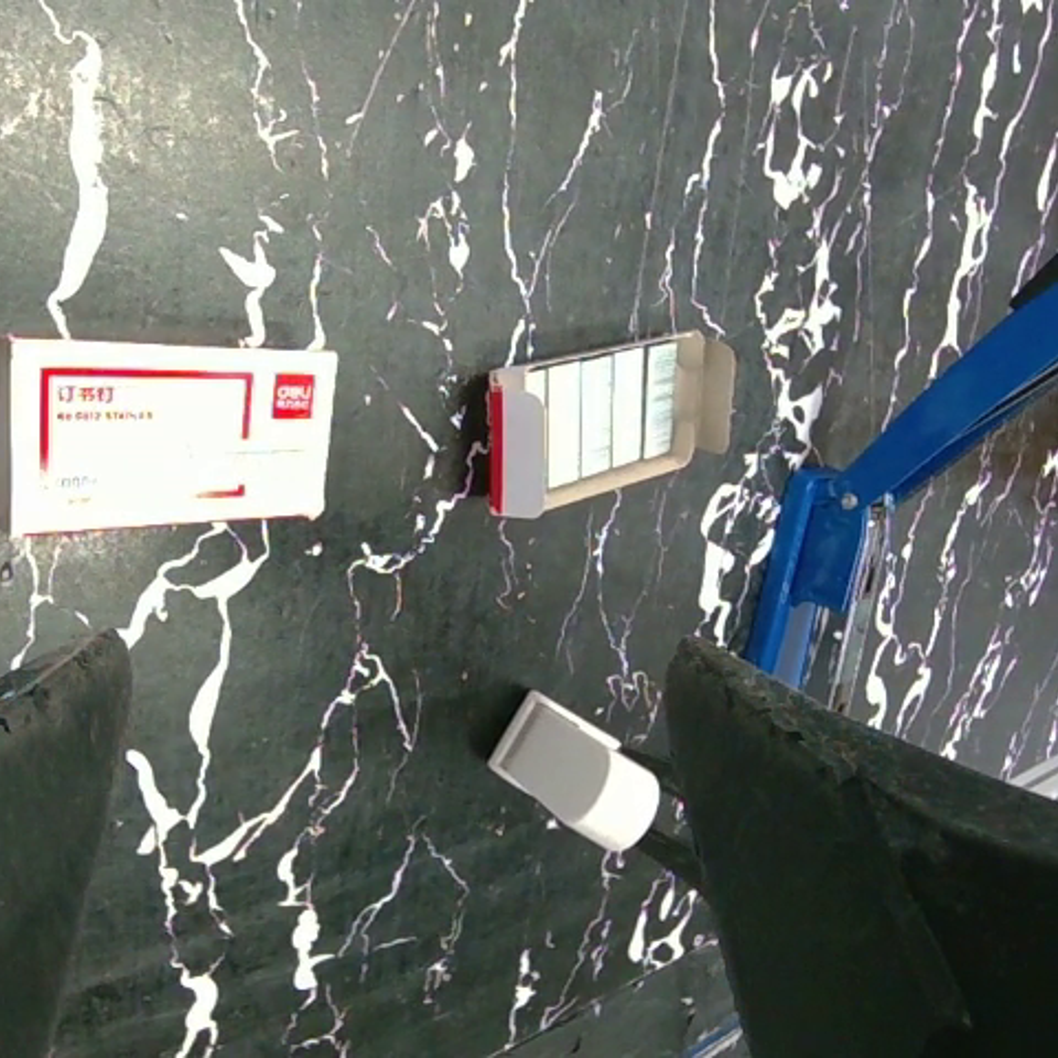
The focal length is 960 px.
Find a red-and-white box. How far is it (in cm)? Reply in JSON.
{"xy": [166, 430], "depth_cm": 19.0}
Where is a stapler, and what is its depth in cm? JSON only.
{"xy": [1037, 320], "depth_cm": 28.7}
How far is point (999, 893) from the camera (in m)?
0.064
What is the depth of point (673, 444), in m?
0.297
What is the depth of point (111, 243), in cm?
18.8
